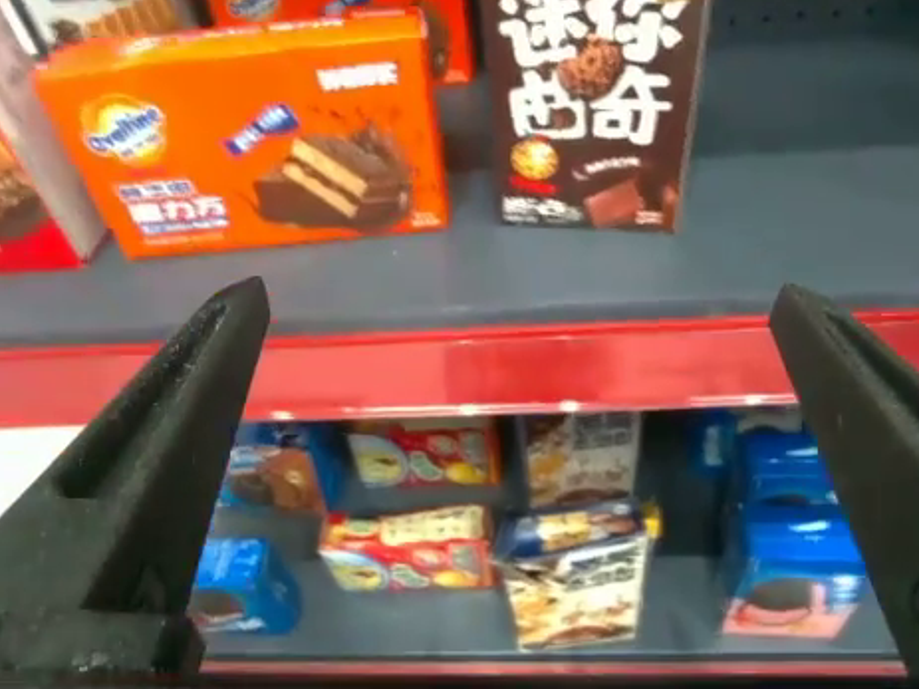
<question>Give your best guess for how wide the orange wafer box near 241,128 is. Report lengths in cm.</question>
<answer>approx. 10.3 centimetres</answer>
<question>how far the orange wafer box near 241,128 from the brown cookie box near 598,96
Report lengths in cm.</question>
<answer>approx. 16.1 centimetres</answer>
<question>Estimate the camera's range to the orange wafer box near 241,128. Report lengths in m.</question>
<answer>approx. 0.301 metres</answer>
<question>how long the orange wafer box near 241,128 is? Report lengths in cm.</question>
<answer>approx. 17.5 centimetres</answer>
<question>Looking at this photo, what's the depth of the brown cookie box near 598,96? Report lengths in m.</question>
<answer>approx. 0.282 metres</answer>
